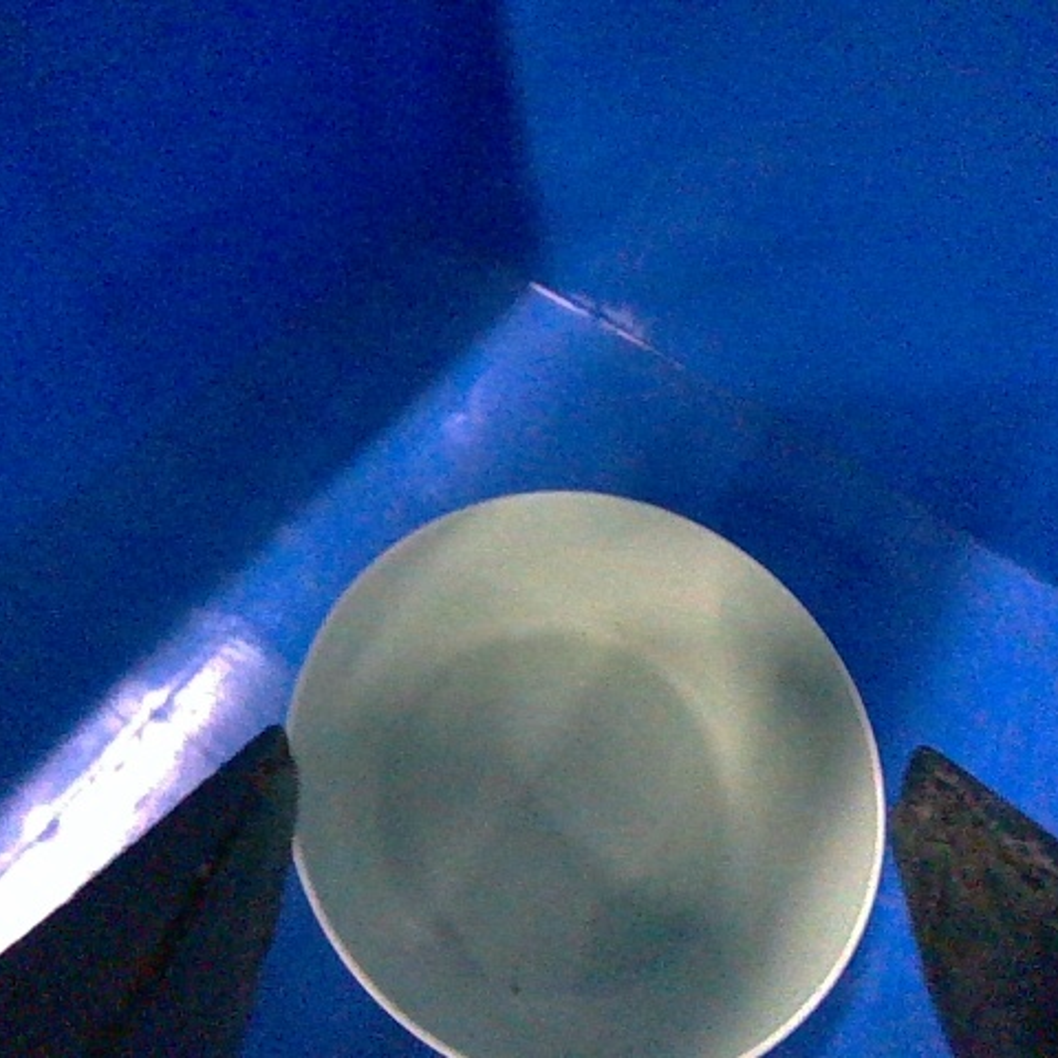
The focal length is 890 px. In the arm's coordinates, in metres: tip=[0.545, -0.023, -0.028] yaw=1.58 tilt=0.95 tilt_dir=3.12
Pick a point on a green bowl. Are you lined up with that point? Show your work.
Green bowl: at (585, 772)
Going straight down, the gripper lands at: (530, 855)
Error right in the image ~ 0.013 m
Error up in the image ~ 0.021 m
Image right, in the arm's axes = (cos(yaw), sin(yaw)) = (cos(1.58), sin(1.58)) = (-0.009, 1.000)
Image up, in the arm's axes = (-sin(yaw), cos(yaw)) = (-1.000, -0.009)
Move = error right * image right + error up * image up = 0.013 * (-0.009, 1.000) + 0.021 * (-1.000, -0.009) = (-0.021, 0.013) m
Target = tip + move = (0.545, -0.023) + (-0.021, 0.013) = (0.524, -0.010) m
Length of the move = sqrt((-0.021)**2 + 0.013**2) = 0.025 m
Lined up (within 0.02 m)? 0.025 >= 0.02, so no
